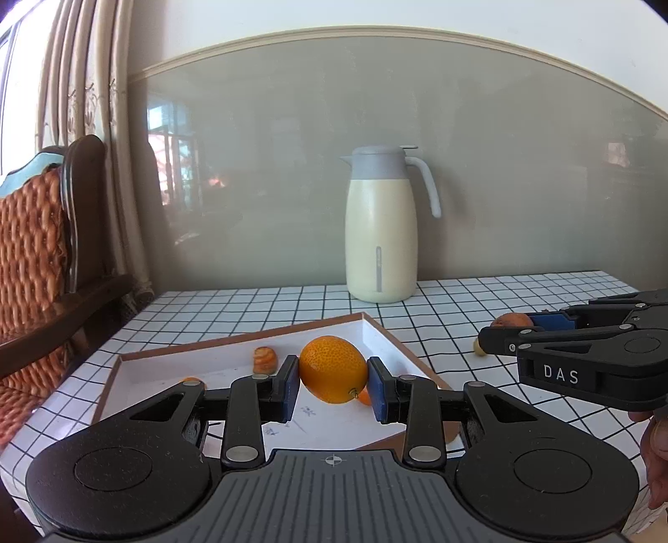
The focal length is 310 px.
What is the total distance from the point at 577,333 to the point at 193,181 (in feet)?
2.383

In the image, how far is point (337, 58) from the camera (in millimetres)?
537

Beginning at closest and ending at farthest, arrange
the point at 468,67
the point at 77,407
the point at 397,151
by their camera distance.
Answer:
1. the point at 77,407
2. the point at 397,151
3. the point at 468,67

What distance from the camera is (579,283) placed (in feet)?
1.899

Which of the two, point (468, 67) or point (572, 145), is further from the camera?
point (572, 145)

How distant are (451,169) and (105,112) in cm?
82.5

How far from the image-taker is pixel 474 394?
0.086 m

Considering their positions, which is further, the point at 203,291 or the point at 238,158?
the point at 203,291

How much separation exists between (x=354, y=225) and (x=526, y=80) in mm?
582

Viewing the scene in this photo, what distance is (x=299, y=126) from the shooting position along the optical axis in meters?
0.592

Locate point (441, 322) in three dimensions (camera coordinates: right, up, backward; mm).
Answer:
(174, -53, -483)

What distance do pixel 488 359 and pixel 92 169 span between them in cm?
84.4

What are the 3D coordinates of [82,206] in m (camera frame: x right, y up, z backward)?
(-0.540, 0.178, -0.494)

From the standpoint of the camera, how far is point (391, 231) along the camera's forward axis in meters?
0.518

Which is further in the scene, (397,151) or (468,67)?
(468,67)

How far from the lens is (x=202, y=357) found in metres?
0.362

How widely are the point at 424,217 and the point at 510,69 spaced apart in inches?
17.65

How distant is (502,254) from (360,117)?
0.452 metres

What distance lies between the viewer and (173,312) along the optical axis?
22.24 inches

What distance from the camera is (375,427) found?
0.282m

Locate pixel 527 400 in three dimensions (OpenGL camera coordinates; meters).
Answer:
(0.216, -0.125, -0.286)

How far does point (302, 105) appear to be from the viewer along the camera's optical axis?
0.576 metres

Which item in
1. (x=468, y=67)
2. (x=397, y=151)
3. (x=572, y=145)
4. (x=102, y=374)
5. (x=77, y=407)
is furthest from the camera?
(x=572, y=145)
